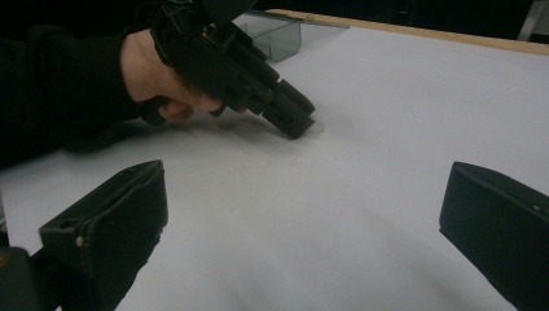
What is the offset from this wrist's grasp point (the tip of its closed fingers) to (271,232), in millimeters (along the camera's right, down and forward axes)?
(-11, 42, 65)

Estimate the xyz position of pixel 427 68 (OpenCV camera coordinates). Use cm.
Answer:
(18.0, -10.2, 32.8)

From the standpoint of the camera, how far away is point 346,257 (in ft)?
0.52

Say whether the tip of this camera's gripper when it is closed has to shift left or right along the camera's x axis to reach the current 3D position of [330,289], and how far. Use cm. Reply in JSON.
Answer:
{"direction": "right", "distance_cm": 2.1}

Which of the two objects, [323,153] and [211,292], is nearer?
[211,292]

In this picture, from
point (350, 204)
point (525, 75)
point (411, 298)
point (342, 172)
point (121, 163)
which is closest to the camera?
point (411, 298)

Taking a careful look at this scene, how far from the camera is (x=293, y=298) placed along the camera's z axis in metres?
0.14

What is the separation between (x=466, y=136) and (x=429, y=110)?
0.04m

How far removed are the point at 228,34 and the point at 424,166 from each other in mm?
178

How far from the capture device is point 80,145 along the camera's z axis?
0.28 metres

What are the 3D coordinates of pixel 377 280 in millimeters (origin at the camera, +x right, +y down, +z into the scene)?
(54, 66, 147)

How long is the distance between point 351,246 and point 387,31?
38.3 centimetres

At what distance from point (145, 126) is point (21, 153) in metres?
0.11

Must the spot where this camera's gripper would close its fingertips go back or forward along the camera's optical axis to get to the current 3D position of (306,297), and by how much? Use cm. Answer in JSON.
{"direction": "forward", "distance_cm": 3.2}

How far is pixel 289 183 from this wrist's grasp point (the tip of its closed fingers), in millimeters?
97

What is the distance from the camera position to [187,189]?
0.21 m

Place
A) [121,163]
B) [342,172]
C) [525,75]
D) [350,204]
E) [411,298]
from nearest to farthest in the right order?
[411,298] → [350,204] → [342,172] → [121,163] → [525,75]

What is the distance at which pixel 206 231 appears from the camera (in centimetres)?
18.3

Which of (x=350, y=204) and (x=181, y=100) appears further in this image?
(x=181, y=100)

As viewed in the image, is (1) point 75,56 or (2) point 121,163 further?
(2) point 121,163

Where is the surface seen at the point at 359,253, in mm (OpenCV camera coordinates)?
(49, 56, 160)

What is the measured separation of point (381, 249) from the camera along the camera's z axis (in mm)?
160

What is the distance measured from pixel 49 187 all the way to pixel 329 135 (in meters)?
0.24

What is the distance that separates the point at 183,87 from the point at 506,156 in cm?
24.9

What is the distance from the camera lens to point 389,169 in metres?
0.21

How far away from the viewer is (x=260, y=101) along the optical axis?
8.48 inches

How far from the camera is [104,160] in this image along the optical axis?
0.26 metres
